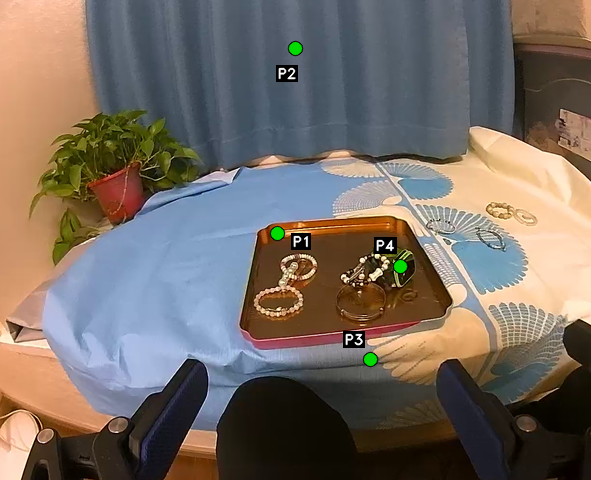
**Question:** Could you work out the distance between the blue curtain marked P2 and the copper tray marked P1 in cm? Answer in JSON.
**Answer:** {"result_cm": 52.8}

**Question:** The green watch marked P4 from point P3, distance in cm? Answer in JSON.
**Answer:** {"result_cm": 12.1}

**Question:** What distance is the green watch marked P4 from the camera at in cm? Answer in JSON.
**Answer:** {"result_cm": 34.7}

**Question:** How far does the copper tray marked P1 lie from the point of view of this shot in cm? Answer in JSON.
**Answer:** {"result_cm": 51.6}

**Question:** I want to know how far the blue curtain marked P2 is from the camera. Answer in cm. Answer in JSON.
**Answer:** {"result_cm": 67.5}

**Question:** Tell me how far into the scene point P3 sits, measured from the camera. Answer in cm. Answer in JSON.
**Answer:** {"result_cm": 29.0}

